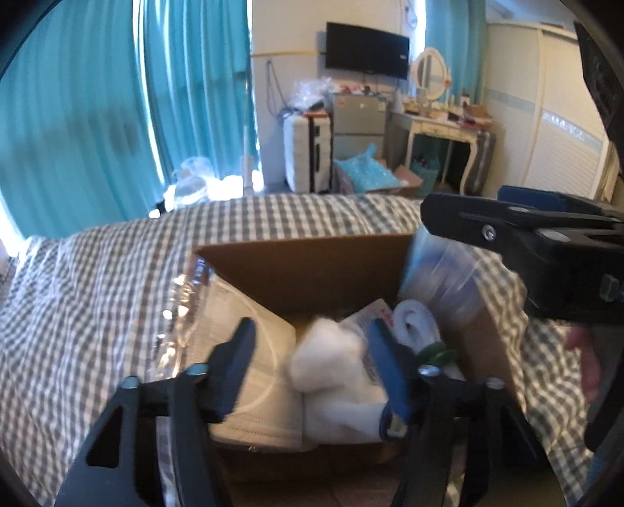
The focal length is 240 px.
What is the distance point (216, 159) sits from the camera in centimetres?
180.8

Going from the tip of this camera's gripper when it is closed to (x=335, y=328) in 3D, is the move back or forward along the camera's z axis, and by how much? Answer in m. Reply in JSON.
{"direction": "forward", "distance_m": 0.021}

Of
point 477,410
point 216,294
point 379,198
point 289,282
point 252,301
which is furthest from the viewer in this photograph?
point 379,198

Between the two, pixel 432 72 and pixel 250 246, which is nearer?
pixel 250 246

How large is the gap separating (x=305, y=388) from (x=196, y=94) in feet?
6.889

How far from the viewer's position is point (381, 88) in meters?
1.548

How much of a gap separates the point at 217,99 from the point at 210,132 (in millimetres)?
293

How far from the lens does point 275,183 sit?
6.609 ft

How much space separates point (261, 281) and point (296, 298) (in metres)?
0.042

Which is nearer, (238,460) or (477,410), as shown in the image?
(477,410)

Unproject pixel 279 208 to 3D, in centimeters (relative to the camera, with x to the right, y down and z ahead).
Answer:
(-4.7, -8.3, 36.3)

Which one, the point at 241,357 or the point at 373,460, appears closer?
the point at 241,357

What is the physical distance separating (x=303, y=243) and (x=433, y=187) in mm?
2249

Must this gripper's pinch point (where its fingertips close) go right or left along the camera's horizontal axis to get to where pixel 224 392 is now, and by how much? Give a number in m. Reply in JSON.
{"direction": "left", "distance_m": 0.028}

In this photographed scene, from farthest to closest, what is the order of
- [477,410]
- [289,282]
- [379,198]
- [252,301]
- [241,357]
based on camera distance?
[379,198], [289,282], [252,301], [241,357], [477,410]

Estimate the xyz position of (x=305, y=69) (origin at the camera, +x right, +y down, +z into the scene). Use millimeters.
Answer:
(-27, -1470, 1397)

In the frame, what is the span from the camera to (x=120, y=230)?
348mm

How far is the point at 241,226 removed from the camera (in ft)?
1.099

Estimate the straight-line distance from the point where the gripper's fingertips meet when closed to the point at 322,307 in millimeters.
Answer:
113

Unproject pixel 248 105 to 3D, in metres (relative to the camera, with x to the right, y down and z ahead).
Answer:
(-0.495, -1.266, 1.604)

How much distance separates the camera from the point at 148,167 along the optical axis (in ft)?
4.923

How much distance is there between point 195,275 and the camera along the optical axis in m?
0.142

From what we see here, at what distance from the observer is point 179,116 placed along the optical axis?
1.478 m

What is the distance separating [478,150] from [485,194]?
490 mm

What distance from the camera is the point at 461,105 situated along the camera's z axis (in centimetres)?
157.1

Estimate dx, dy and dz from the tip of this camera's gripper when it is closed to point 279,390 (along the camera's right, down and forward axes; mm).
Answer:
(-18, 46, 5)

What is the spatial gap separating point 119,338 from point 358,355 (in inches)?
11.02
